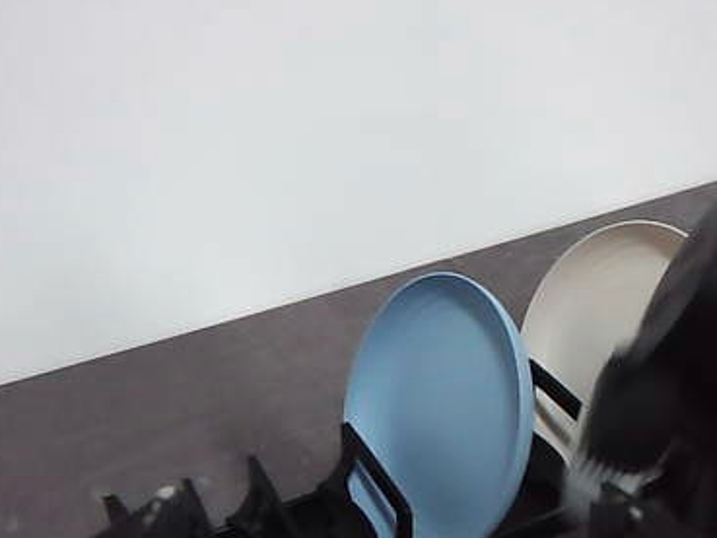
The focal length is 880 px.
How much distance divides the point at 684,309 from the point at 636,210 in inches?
32.18

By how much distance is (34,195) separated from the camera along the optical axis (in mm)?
782

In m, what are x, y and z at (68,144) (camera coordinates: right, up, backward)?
(-0.246, 0.105, -0.775)

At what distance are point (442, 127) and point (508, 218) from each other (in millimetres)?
146

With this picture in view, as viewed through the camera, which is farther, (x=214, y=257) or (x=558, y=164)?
(x=558, y=164)

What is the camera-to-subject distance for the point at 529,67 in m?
0.90

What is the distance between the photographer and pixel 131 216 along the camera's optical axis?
0.82 m

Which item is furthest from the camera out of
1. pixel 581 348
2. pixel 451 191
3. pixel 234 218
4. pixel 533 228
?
pixel 533 228

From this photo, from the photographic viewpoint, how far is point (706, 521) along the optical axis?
0.24 meters

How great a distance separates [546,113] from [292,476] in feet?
1.57

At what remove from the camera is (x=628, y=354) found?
265mm

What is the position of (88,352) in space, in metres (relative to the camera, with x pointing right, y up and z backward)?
(-0.263, -0.082, -0.867)

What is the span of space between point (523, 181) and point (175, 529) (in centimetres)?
88.2

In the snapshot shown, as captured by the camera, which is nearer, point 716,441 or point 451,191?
point 716,441

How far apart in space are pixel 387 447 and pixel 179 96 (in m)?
0.37

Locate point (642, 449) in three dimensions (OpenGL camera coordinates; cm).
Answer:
(8.3, -5.3, -25.1)

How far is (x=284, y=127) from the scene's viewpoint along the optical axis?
0.84 metres

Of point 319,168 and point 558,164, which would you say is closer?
point 319,168

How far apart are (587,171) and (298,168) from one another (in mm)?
339

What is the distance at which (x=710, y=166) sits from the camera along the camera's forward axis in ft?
3.45

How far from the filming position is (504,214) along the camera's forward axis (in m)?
0.98

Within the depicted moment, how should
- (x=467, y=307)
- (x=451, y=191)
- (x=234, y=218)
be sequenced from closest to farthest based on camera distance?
(x=467, y=307), (x=234, y=218), (x=451, y=191)

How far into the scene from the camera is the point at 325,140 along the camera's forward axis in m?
0.86
